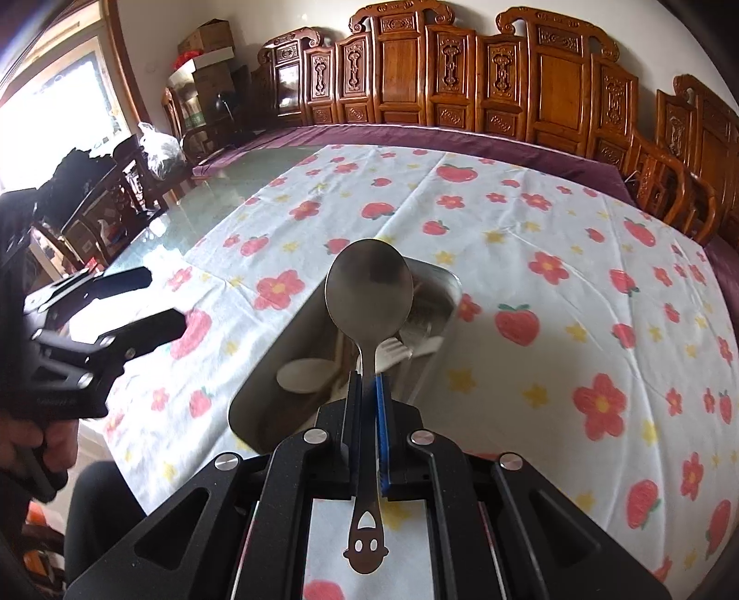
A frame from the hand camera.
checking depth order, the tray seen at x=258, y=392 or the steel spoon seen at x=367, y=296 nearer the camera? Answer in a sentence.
That would be the steel spoon.
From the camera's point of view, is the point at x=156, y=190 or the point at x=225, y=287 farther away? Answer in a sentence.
It would be the point at x=156, y=190.
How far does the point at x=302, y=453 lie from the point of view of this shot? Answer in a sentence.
I'd estimate 7.1 centimeters.
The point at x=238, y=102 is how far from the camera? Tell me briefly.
Roughly 129.0 centimeters from the viewpoint.
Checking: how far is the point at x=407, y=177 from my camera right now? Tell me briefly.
Close to 48.1 centimeters.
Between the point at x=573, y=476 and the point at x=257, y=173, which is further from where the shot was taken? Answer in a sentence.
That would be the point at x=257, y=173.
